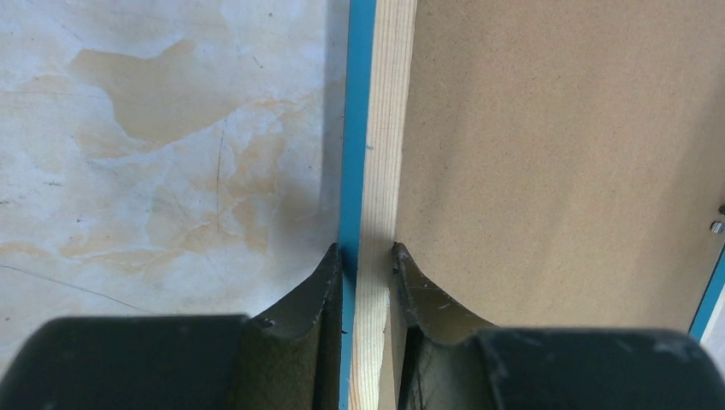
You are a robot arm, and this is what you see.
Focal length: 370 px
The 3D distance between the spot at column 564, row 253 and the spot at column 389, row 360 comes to 11.5 centimetres.
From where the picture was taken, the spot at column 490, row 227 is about 17.5 centimetres away.
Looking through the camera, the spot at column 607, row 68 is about 17.2 centimetres away.
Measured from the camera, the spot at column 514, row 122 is 16.0 centimetres away.
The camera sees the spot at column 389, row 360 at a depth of 17.1 centimetres.
